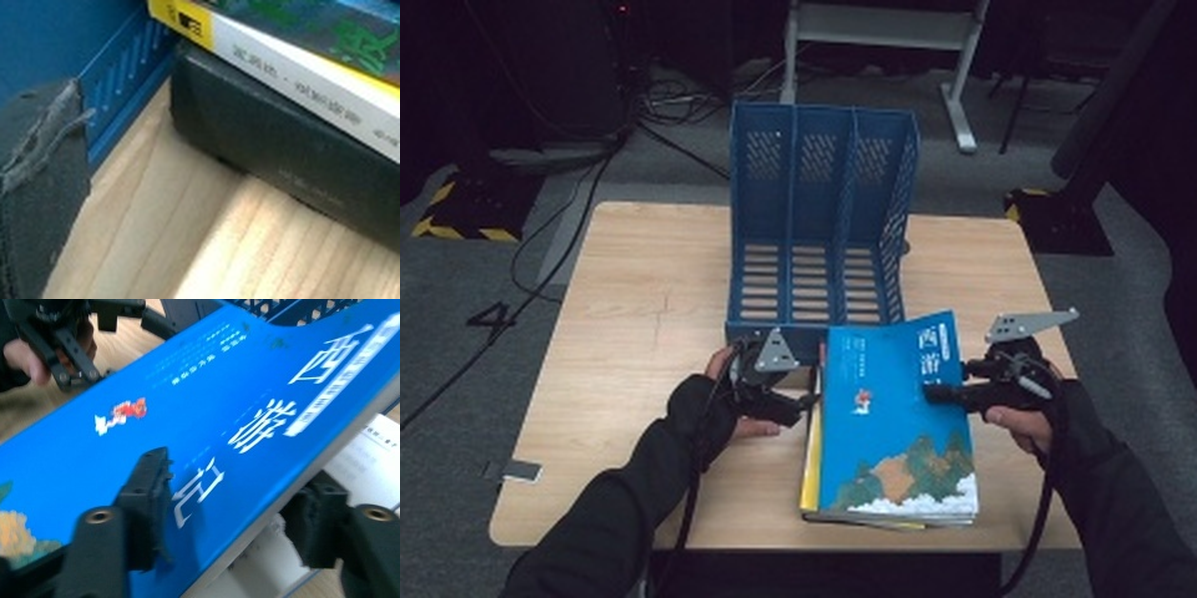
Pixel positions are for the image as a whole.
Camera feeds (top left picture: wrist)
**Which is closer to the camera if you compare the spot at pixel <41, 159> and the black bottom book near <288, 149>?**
the spot at pixel <41, 159>

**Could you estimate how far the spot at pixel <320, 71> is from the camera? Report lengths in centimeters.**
10.9 centimeters

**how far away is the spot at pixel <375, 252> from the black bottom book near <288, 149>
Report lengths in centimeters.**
4.0 centimeters

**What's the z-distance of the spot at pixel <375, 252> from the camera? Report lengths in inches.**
5.7 inches

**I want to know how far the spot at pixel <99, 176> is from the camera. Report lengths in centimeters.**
16.5 centimeters

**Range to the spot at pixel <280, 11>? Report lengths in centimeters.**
10.6 centimeters

